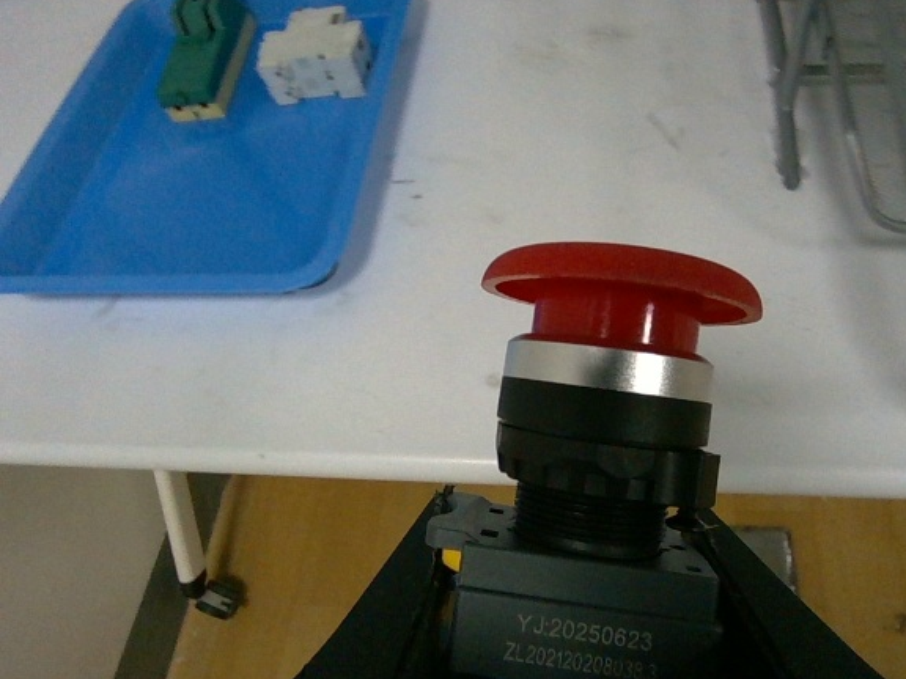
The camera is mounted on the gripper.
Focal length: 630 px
- Confirm or deny: the white terminal block is wider than 40 mm. (Y/N)
- Y
- how far the white terminal block @ [318, 60] from the button @ [622, 286]
(Unit: millimeters)
- 484 mm
- Is it the button or the white terminal block that's farther from the camera?
- The white terminal block
